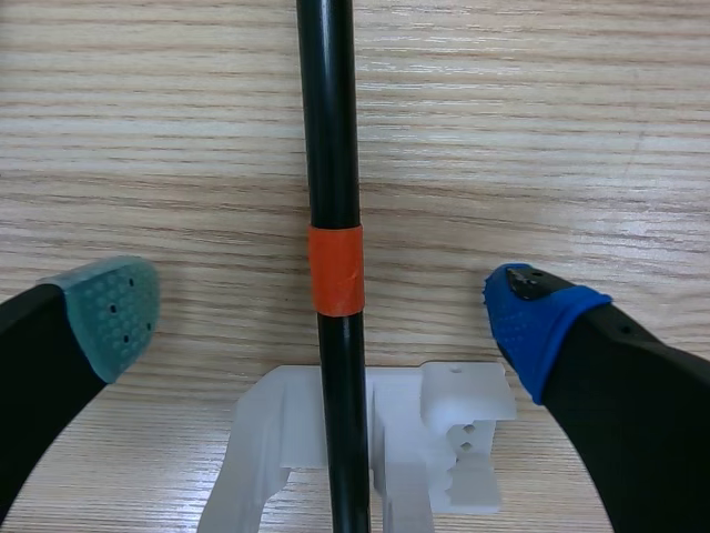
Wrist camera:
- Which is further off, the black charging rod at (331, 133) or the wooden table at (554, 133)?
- It would be the wooden table.
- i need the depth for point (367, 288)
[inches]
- Looks like 5.3 inches.
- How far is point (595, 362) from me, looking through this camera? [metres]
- Approximately 0.079 metres.
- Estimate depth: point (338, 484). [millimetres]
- Estimated at 120 millimetres.
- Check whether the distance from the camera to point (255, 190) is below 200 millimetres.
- Yes
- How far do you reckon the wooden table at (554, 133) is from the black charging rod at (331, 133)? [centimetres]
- About 6.5 centimetres apart.
